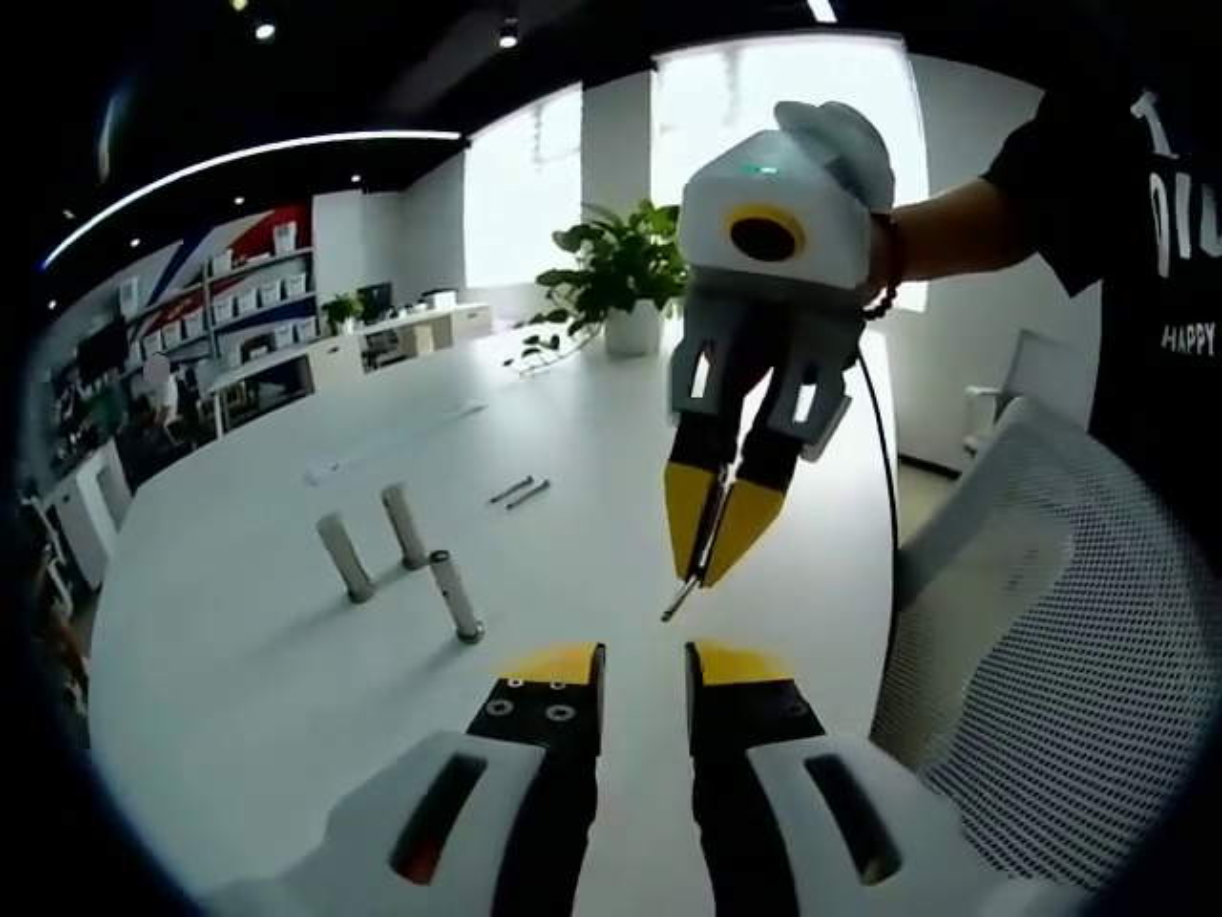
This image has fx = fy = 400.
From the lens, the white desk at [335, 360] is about 2116 millimetres away.
